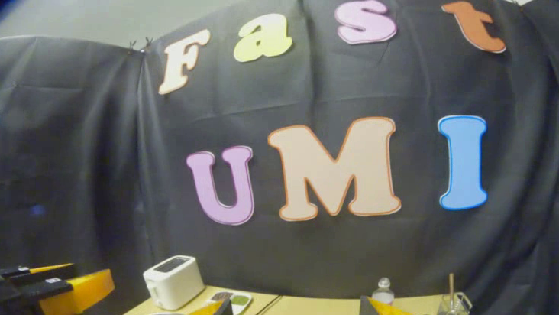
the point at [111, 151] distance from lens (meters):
0.887
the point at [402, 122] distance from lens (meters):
0.625
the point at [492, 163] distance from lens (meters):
0.520
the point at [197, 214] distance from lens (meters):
0.866
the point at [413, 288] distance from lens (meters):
0.592
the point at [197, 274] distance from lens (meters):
0.826
